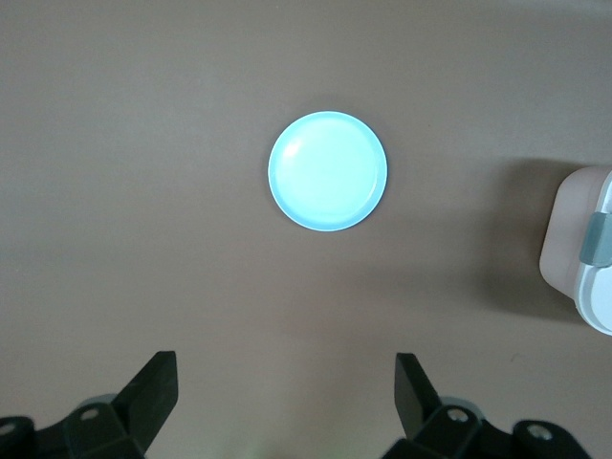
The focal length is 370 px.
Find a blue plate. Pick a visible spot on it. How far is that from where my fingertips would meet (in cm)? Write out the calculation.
Where the fingertips would meet: pixel (285, 373), depth ~ 16.4 cm
Blue plate: pixel (328, 162), depth ~ 58.9 cm
Forward = object depth - fingertip depth = 58.9 - 16.4 = 42.5 cm
Right of the fingertips ~ 4.1 cm
Down from the fingertips ~ -17.6 cm
Distance = sqrt(forward**2 + right**2 + down**2) = sqrt(42.5**2 + 4.1**2 + (-17.6)**2) = 46.2 cm
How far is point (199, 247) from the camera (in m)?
0.630
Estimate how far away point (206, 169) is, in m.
0.608
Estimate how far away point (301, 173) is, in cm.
59.4
